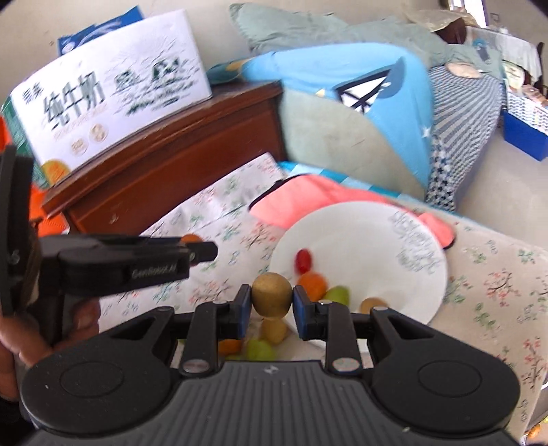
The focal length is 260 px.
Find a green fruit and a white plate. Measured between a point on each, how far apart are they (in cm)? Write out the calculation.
Green fruit: pixel (339, 294), depth ≈ 23.1 cm
White plate: pixel (356, 240), depth ≈ 30.2 cm
Offset in the image plane ≈ 6.3 cm
Depth offset = 30.2 − 23.1 = 7.1 cm
Total distance = √(offset in the image plane² + depth offset²) = √(6.3² + 7.1²) = 9.5 cm
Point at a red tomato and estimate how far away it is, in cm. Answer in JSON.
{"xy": [303, 260], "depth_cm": 28.3}
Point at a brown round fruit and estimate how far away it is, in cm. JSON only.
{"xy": [272, 295], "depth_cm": 13.2}
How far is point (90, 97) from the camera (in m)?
0.297
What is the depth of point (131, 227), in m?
0.391
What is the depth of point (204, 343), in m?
0.066
